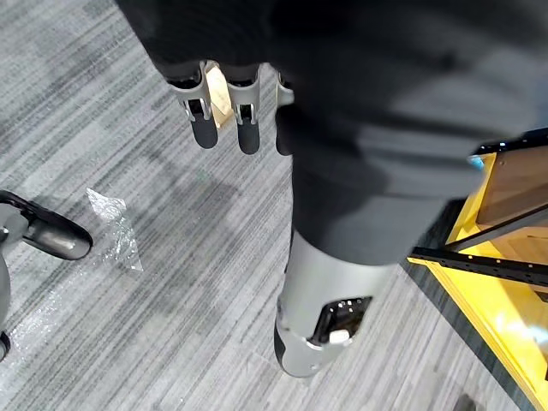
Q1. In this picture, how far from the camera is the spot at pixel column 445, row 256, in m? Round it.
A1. It's 0.64 m away.

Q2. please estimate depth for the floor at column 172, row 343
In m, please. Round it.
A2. Approximately 0.57 m.

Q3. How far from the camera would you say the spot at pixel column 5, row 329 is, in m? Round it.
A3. Roughly 0.49 m.

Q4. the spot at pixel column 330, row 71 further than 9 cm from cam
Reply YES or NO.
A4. NO

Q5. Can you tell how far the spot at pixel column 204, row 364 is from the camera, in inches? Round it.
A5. The depth is 24 in.

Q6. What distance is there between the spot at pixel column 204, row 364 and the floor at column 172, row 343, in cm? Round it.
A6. I get 9 cm.

